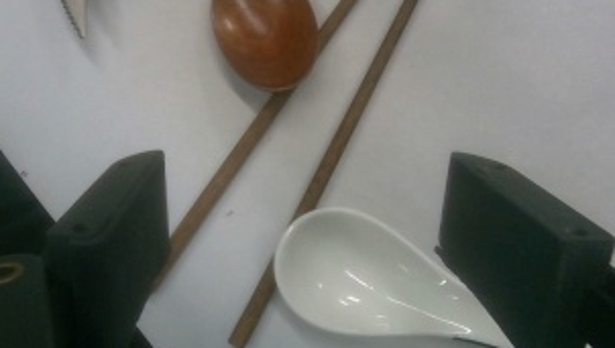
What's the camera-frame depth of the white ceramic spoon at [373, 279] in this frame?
16.5 centimetres.
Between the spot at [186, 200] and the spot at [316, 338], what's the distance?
7.4 centimetres.
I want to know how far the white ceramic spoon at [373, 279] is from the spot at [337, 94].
7.5 centimetres.
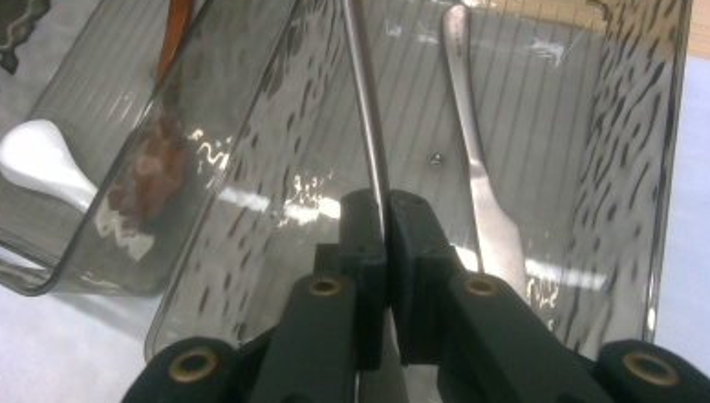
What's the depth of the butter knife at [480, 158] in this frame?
21.6 centimetres.
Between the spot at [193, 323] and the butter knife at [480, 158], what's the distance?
16.2 centimetres.
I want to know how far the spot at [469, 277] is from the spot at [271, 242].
15.8 centimetres.
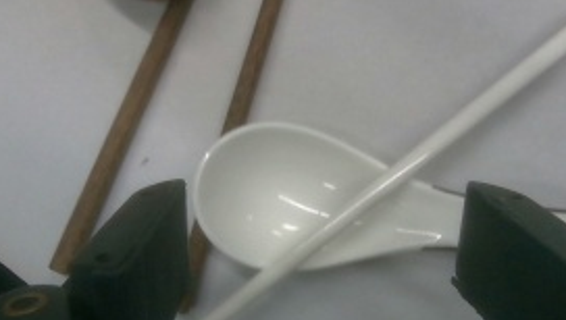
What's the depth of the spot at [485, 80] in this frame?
14.5 centimetres.
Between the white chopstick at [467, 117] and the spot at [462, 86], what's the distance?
1.0 centimetres.
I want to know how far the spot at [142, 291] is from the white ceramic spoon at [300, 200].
6.6 centimetres.
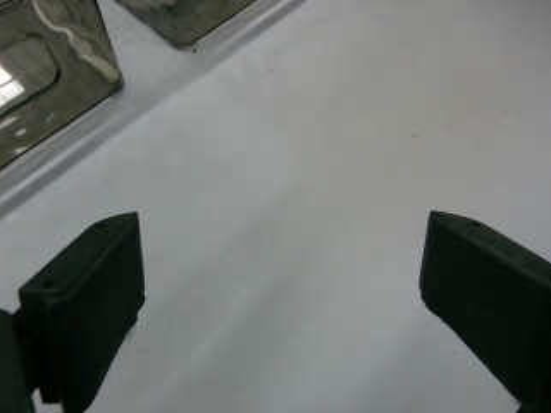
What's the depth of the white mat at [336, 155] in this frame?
21.8 centimetres.
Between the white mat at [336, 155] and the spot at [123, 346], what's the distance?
14.9 centimetres.
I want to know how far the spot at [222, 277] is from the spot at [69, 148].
11.4 centimetres.
